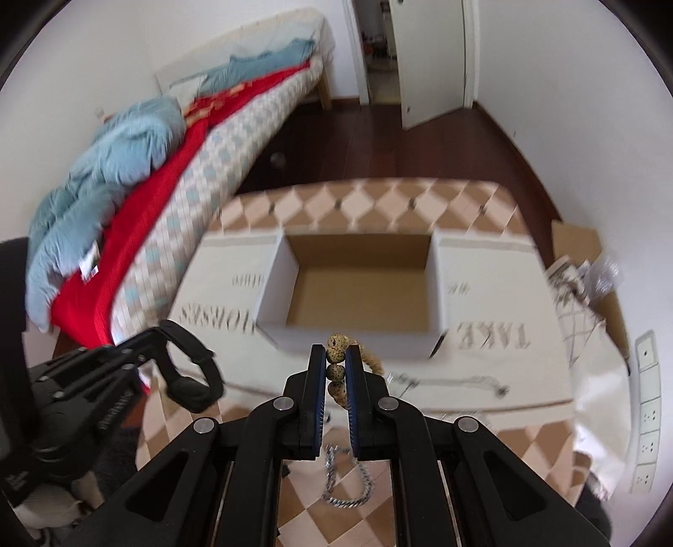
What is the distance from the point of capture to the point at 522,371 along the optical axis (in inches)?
9.02

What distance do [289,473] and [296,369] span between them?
12.2 cm

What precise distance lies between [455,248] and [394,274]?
100mm

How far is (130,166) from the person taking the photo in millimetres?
506

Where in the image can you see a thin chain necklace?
[368, 489]

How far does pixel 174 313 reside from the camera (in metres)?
0.357

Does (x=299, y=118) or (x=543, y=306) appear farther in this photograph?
(x=299, y=118)

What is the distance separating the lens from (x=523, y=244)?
12.41 inches

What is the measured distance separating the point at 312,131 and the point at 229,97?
26.38 inches

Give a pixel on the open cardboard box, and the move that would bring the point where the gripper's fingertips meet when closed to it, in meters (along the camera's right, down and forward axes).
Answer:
(357, 290), offset (0.027, -0.031, 0.193)

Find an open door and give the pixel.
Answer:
[429, 62]

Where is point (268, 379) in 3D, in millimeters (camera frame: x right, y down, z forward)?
(-77, 109, 281)

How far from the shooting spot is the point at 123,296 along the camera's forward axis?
367mm

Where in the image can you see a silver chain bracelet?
[345,484]

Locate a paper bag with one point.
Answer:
(575, 322)

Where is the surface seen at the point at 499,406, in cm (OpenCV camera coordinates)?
(17.7, 13.0, 21.7)

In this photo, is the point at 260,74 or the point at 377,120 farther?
the point at 377,120

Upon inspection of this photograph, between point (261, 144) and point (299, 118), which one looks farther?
point (299, 118)

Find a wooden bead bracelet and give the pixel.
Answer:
(336, 357)

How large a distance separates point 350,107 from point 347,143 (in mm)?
696

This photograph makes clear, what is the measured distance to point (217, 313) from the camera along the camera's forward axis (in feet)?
1.125

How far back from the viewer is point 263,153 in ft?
4.921

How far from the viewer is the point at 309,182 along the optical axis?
47.93 inches
